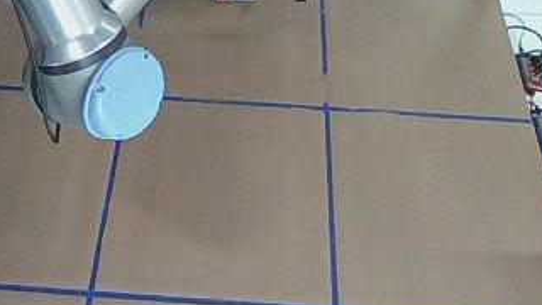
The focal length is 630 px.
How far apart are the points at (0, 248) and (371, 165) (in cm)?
68.0
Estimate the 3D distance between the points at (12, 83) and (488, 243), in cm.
94.7
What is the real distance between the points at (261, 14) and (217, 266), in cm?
59.7
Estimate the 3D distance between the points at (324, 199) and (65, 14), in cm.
61.4
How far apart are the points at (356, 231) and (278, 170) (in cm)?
17.7
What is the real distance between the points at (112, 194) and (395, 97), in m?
0.59
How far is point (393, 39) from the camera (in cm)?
134.5
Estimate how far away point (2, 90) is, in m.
1.26
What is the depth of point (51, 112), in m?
0.81
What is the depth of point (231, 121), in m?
1.22
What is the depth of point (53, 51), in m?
0.73
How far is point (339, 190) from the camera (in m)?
1.13
